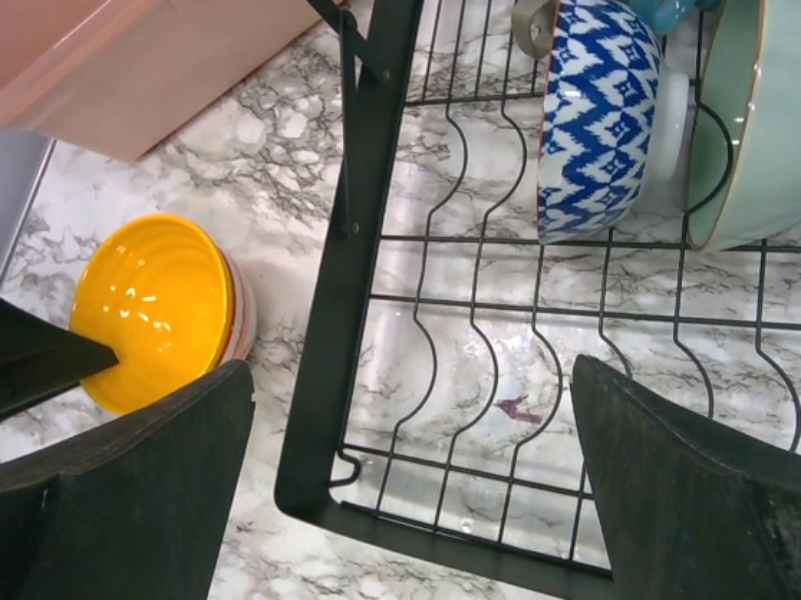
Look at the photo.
1. In the picture, is the mint green bowl at (794, 75) further left or further right than the blue-patterned bowl at (612, 86)?
a) left
b) right
b
2. Is the gripper on the left-hand side of the yellow bowl at (152, 294)?
a) No
b) Yes
a
3. The yellow bowl at (152, 294) is the destination. Which way should the dish rack at (431, 448) be pushed: left or right?
a) right
b) left
b
4. To get to the dish rack at (431, 448), which way along the depth axis does the blue-patterned bowl at (612, 86) move, closer to the camera or farther from it?
a) farther
b) closer
a
